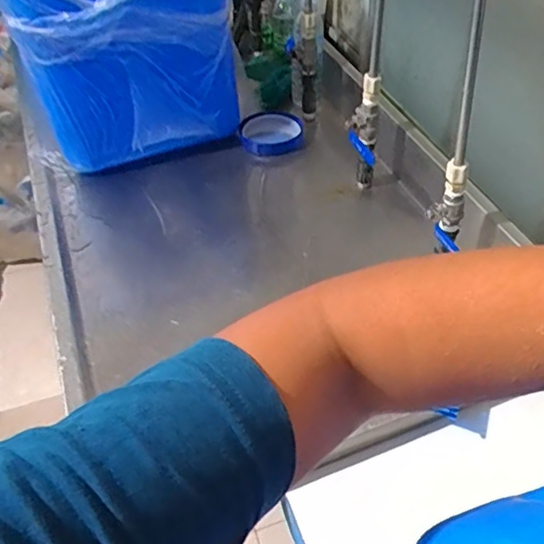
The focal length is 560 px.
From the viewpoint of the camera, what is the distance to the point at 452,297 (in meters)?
0.243

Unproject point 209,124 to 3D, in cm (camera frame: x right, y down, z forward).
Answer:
(-11.4, -27.8, 109.7)

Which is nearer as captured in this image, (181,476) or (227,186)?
(181,476)

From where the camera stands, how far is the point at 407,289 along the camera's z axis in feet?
0.833

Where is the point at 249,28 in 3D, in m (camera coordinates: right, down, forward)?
(-0.049, -0.585, 1.391)

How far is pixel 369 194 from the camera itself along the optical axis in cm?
100.8

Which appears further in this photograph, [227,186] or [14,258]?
[14,258]

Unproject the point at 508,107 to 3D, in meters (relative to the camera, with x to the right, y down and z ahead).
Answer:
(0.427, -0.298, 0.986)

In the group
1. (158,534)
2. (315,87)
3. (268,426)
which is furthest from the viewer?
(315,87)

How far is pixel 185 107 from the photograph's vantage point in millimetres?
1050

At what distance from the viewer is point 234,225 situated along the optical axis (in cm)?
102.1

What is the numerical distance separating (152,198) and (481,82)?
0.607 metres

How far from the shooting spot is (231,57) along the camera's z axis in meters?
1.066

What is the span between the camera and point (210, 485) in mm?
214

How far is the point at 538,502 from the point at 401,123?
791 millimetres

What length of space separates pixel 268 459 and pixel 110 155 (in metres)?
0.967

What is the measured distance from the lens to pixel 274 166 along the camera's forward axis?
1.101 metres

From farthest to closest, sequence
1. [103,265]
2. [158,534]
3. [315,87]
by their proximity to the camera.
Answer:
[315,87] > [103,265] > [158,534]

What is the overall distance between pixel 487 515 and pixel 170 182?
86.7cm

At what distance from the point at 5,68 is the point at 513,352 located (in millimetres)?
2062

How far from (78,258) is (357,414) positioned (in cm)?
74.0

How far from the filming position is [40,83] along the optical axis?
1.039 m

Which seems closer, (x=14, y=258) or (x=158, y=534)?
(x=158, y=534)
